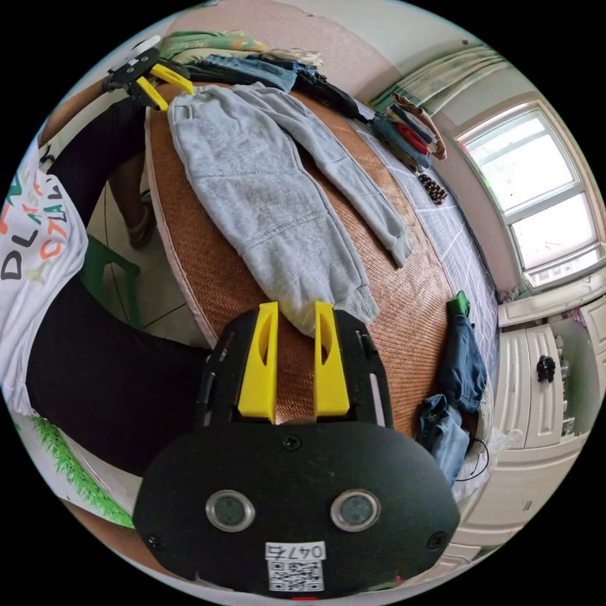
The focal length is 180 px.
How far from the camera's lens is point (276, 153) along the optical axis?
0.298 m

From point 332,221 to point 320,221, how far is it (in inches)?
1.08

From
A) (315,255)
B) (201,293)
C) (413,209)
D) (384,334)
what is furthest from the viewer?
(413,209)

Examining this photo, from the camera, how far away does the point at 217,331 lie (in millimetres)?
227

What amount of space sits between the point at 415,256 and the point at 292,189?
1.548ft

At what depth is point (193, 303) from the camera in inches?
8.73

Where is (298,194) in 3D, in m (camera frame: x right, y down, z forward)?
(-0.013, -0.211, 0.296)

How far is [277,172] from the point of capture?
0.291 meters

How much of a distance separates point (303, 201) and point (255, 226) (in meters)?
0.115

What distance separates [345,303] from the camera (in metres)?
0.309

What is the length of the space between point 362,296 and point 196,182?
14.19 inches

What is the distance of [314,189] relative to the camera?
30.8 centimetres

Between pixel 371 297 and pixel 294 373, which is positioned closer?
pixel 294 373

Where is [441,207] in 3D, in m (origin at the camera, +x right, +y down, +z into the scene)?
(1.089, -0.789, 1.024)

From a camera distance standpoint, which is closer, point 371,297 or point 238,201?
point 238,201

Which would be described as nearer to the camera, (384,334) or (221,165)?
(221,165)

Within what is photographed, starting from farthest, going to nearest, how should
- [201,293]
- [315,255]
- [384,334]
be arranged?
1. [384,334]
2. [315,255]
3. [201,293]

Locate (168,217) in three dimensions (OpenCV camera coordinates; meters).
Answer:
(-0.220, -0.144, 0.213)

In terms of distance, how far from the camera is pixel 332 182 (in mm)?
374

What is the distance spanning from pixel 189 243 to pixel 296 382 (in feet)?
0.887

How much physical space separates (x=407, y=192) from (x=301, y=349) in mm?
891

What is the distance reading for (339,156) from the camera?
422mm

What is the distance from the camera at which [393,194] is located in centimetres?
57.0
